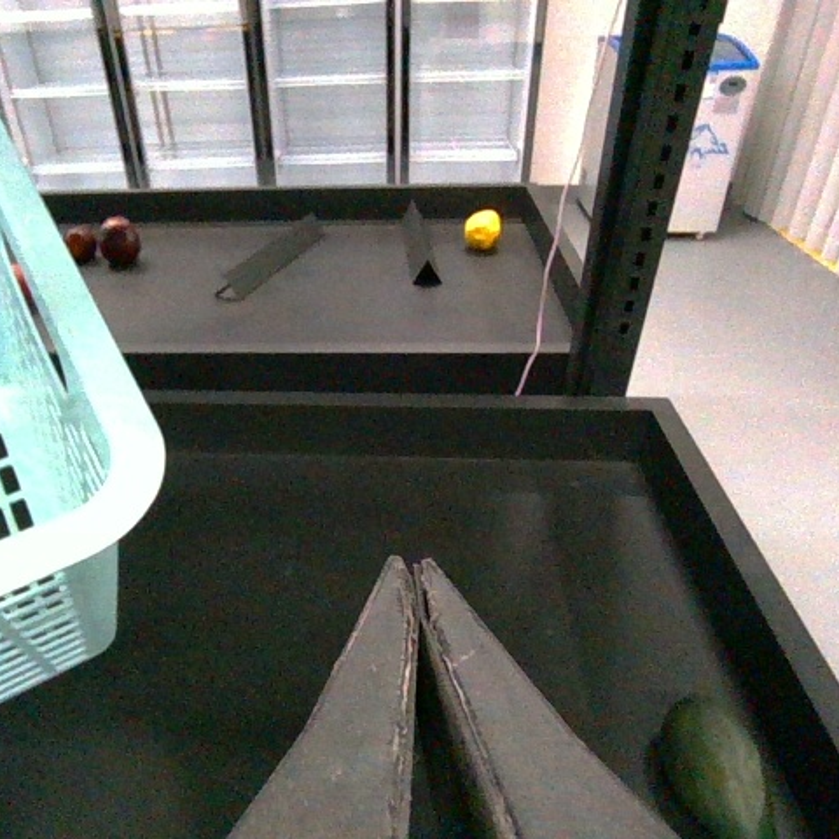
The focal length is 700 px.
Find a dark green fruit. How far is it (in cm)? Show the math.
Location: (712, 768)
Edge pixels: (670, 784), (761, 760)
Size in pixels = √((761 − 670)² + (784 − 760)²) = 94 px
Physical size ≈ 5.9 cm
Depth = focal length × physical size / size in pixels = 700 × 5.9 / 94 = 43.9 cm
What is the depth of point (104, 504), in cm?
21.6
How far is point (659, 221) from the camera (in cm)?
65.8
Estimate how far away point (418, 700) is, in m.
0.09
